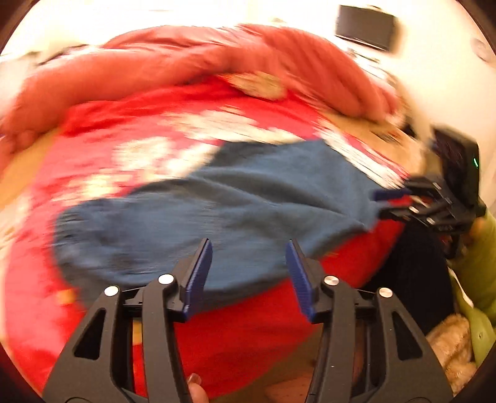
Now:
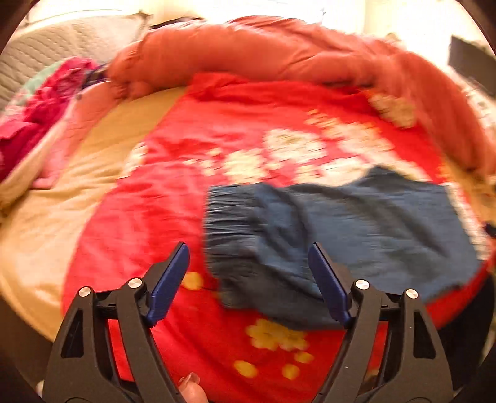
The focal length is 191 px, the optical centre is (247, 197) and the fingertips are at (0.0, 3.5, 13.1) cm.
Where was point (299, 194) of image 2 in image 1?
[135, 196]
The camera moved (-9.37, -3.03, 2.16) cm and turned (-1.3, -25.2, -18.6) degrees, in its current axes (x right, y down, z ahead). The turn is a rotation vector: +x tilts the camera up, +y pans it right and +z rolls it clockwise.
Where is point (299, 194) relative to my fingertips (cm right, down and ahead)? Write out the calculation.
In image 1: (135, 196)
Lens distortion: too large to triangulate
Depth by eye ≈ 20.4 cm
Right of the camera ≈ 5.8 cm
Down from the camera ≈ -0.4 cm
From the fingertips = (right, down, depth) - fingertips = (5.8, -0.4, 20.4) - (0.0, 3.5, 13.1) = (5.8, -3.9, 7.3) cm
If I closed now, would that point be between the fingertips? no
